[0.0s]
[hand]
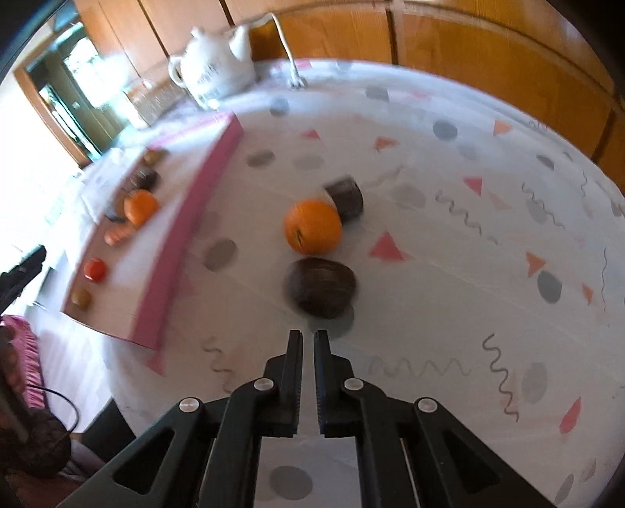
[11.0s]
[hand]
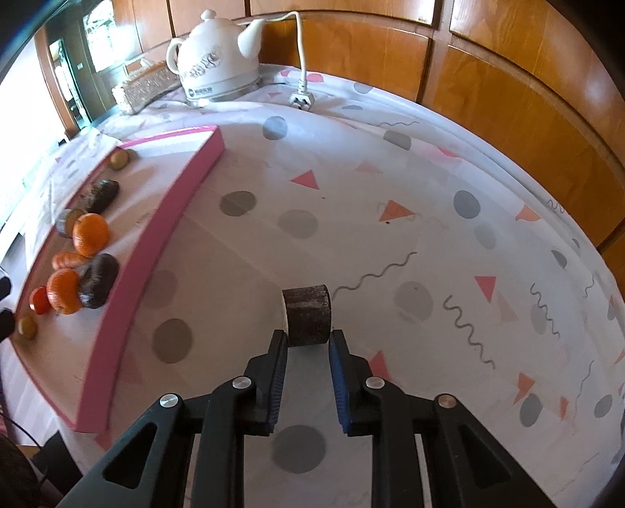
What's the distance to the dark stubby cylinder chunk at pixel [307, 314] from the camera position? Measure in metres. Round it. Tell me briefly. Maybe 0.12 metres.
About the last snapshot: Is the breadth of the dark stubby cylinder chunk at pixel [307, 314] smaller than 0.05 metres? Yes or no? Yes
